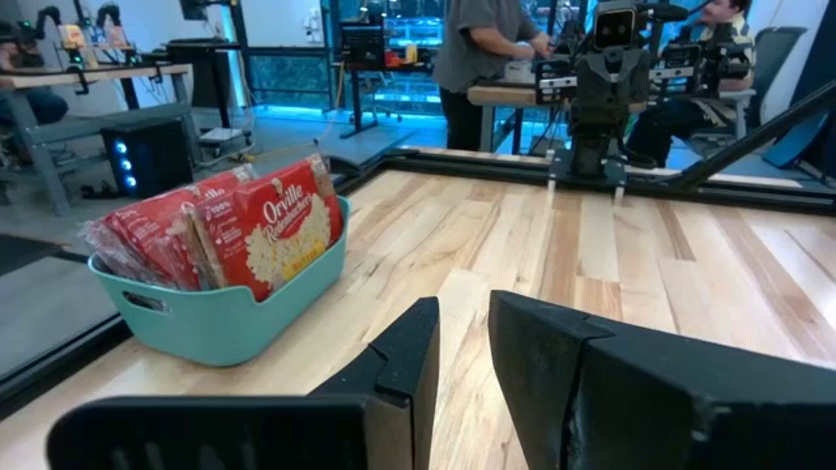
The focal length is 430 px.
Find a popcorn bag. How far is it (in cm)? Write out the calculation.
Location: (268, 226)
Opposite edges: (251, 181), (291, 278)
Size in the image = √((291 − 251)² + (278 − 181)²) = 105 px
Real size ≈ 8.8 cm
Depth = focal length × real size / size in the image = 430 × 8.8 / 105 = 36.0 cm
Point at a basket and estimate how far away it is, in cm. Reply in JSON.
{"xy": [216, 328], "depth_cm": 30.0}
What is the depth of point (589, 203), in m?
0.658
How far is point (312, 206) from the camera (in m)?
0.400
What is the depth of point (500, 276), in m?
0.460
